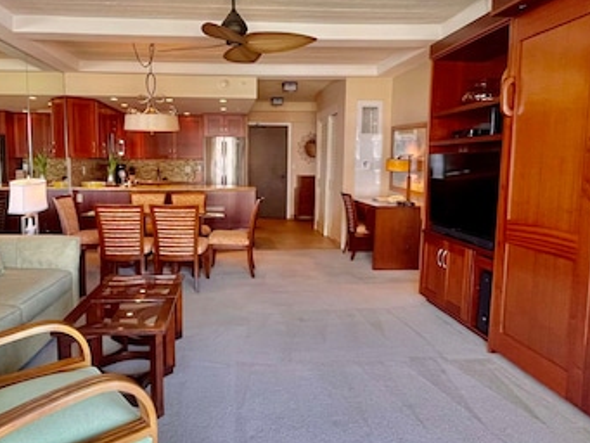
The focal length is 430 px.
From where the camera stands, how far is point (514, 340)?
2.93 m

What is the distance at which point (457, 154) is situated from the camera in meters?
3.77

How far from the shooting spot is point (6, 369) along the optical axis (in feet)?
7.47

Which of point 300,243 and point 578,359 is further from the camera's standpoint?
point 300,243

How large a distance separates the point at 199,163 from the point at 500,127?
6102mm

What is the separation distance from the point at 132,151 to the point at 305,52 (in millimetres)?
3957

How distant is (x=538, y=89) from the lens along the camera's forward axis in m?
2.66

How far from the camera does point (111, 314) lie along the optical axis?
93.9 inches

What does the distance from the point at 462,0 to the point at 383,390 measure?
3132 mm

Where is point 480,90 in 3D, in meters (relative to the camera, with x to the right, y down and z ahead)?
(1.46, -1.06, 3.58)

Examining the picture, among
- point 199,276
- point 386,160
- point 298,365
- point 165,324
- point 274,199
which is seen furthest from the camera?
point 274,199

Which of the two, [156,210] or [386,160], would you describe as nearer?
[156,210]

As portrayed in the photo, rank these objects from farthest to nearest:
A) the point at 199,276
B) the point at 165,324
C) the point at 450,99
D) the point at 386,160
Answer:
1. the point at 386,160
2. the point at 199,276
3. the point at 450,99
4. the point at 165,324

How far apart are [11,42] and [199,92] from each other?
8.47ft

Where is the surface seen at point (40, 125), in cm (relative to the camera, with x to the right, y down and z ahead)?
(-414, -156, 651)

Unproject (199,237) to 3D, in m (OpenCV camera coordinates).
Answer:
(-1.08, 0.18, 4.65)

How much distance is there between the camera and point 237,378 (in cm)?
259

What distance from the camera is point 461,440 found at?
2.14 m

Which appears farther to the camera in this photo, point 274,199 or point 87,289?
point 274,199

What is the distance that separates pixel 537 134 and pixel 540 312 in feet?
3.47

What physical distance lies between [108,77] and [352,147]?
3.69m

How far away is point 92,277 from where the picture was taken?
4659 mm

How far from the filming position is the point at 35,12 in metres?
3.58
